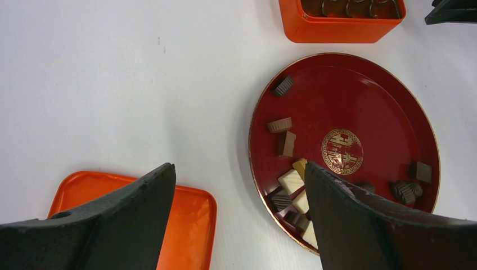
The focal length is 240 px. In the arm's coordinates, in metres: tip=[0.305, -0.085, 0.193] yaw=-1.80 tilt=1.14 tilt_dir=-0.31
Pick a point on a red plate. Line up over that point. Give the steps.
Red plate: pixel (346, 100)
Where the gripper would land: (217, 183)
Error right in the image ≈ 0.204 m
Error up in the image ≈ 0.130 m
Image right, in the arm's axes = (cos(yaw), sin(yaw)) = (cos(-1.80), sin(-1.80)) = (-0.227, -0.974)
Image up, in the arm's axes = (-sin(yaw), cos(yaw)) = (0.974, -0.227)
Move = error right · image right + error up · image up = 0.204 · (-0.227, -0.974) + 0.130 · (0.974, -0.227) = (0.080, -0.228) m
Goal = tip + move = (0.305, -0.085) + (0.080, -0.228) = (0.385, -0.313) m
Distance to move = √(0.080² + (-0.228)²) = 0.242 m
Lined up to begin with (within 0.02 m)? 0.242 ≥ 0.02, so no
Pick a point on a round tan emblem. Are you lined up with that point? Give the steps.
Round tan emblem: pixel (342, 147)
Where the gripper would land: (217, 183)
Error right in the image ≈ 0.187 m
Error up in the image ≈ 0.053 m
Image right, in the arm's axes = (cos(yaw), sin(yaw)) = (cos(-1.80), sin(-1.80)) = (-0.227, -0.974)
Image up, in the arm's axes = (-sin(yaw), cos(yaw)) = (0.974, -0.227)
Move = error right · image right + error up · image up = 0.187 · (-0.227, -0.974) + 0.053 · (0.974, -0.227) = (0.009, -0.194) m
Goal = tip + move = (0.305, -0.085) + (0.009, -0.194) = (0.314, -0.279) m
Distance to move = √(0.009² + (-0.194)²) = 0.194 m
Lined up (within 0.02 m)? 0.194 ≥ 0.02, so no
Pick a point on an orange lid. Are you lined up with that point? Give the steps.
Orange lid: pixel (186, 250)
Where the gripper would land: (217, 183)
Error right in the image ≈ -0.035 m
Error up in the image ≈ -0.081 m
Image right, in the arm's axes = (cos(yaw), sin(yaw)) = (cos(-1.80), sin(-1.80)) = (-0.227, -0.974)
Image up, in the arm's axes = (-sin(yaw), cos(yaw)) = (0.974, -0.227)
Move = error right · image right + error up · image up = -0.035 · (-0.227, -0.974) + (-0.081) · (0.974, -0.227) = (-0.071, 0.052) m
Goal = tip + move = (0.305, -0.085) + (-0.071, 0.052) = (0.234, -0.033) m
Distance to move = √((-0.071)² + 0.052²) = 0.088 m
Lined up (within 0.02 m)? 0.088 ≥ 0.02, so no
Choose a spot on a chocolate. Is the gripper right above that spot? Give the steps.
Chocolate: pixel (419, 169)
Where the gripper would land: (217, 183)
Error right in the image ≈ 0.305 m
Error up in the image ≈ 0.021 m
Image right, in the arm's axes = (cos(yaw), sin(yaw)) = (cos(-1.80), sin(-1.80)) = (-0.227, -0.974)
Image up, in the arm's axes = (-sin(yaw), cos(yaw)) = (0.974, -0.227)
Move = error right · image right + error up · image up = 0.305 · (-0.227, -0.974) + 0.021 · (0.974, -0.227) = (-0.049, -0.302) m
Goal = tip + move = (0.305, -0.085) + (-0.049, -0.302) = (0.256, -0.387) m
Distance to move = √((-0.049)² + (-0.302)²) = 0.306 m
Lined up (within 0.02 m)? 0.306 ≥ 0.02, so no
